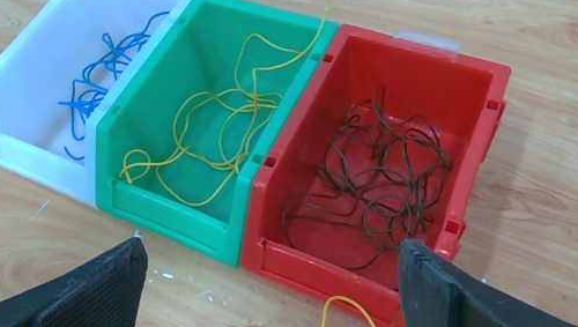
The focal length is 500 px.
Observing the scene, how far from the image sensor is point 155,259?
0.369 meters

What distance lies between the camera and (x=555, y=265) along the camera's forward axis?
0.328 meters

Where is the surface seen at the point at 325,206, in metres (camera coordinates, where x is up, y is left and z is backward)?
(-0.032, -0.027, -0.368)

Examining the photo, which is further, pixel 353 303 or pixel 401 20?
pixel 401 20

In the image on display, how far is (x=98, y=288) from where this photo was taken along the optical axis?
0.110m

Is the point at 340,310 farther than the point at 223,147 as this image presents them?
No

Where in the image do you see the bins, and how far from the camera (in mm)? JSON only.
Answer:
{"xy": [165, 216], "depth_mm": 341}

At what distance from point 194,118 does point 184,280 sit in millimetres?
141

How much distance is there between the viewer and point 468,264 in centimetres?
33.6

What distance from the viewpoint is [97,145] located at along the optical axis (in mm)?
343

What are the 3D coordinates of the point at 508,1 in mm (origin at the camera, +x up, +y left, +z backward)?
(147, -200, -457)

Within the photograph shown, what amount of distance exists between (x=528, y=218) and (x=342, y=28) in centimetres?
18.8

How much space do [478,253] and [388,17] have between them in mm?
237

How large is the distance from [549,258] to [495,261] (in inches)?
1.41

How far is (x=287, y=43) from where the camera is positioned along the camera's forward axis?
38.3cm

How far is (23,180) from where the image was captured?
424 millimetres

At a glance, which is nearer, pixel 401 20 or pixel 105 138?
pixel 105 138

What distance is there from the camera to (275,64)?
0.407m
